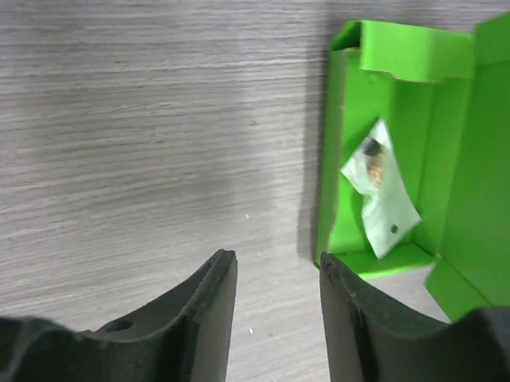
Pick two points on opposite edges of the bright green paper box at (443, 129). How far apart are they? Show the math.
Real size ~ 15.6 cm
Edges: (443, 31), (443, 308)
Size in the image = 308 - 31 = 277 px
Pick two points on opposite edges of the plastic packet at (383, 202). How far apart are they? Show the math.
Real size ~ 6.9 cm
Edges: (361, 143), (398, 242)
Size in the image = sqrt((398 - 361)**2 + (242 - 143)**2) = 106 px
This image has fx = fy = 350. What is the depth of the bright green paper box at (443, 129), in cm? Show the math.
Depth = focal length * real size / size in the image = 350 * 15.6 / 277 = 19.7 cm
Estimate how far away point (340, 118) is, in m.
0.180
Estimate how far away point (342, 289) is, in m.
0.099
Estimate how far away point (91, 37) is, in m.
0.148
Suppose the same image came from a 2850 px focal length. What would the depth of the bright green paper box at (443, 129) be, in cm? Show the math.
Depth = focal length * real size / size in the image = 2850 * 15.6 / 277 = 160.5 cm
